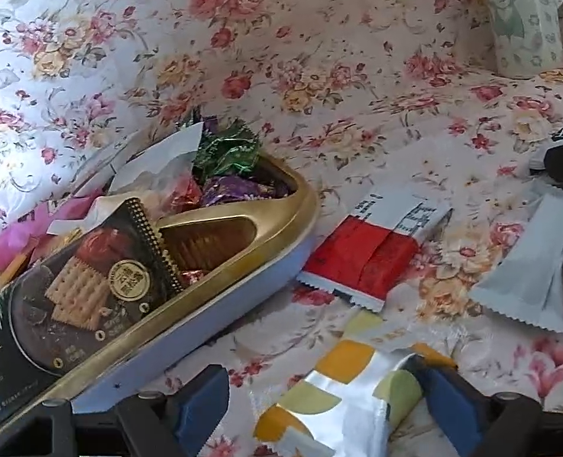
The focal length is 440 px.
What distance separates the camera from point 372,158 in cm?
27.5

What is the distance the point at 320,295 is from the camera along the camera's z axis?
0.201m

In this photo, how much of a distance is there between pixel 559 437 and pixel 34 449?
0.115 m

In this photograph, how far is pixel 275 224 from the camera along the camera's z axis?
0.198 metres

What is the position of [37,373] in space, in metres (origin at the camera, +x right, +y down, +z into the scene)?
(-0.113, 0.063, 0.171)

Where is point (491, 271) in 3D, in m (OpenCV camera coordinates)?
(0.093, 0.018, 0.180)

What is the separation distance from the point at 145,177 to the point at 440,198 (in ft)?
0.559

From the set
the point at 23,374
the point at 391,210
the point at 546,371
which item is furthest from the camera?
the point at 391,210

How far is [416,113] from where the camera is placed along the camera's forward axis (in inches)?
11.95

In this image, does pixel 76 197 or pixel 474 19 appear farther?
pixel 474 19

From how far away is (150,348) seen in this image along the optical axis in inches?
7.11

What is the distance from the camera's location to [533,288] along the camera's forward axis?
0.151m

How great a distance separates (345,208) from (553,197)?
111 millimetres

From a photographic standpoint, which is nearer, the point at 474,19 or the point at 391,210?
the point at 391,210

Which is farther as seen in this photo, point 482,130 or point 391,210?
point 482,130

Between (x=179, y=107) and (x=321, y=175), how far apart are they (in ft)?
0.451

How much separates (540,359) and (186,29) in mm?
300

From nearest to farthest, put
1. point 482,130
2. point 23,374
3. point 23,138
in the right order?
point 23,374 < point 482,130 < point 23,138

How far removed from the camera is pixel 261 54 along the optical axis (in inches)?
13.31

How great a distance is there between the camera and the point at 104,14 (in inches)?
10.05

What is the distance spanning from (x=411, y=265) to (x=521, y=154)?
0.108m

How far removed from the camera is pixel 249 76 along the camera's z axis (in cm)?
35.0

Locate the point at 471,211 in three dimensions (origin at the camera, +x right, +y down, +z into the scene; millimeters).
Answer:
(98, -10, 214)
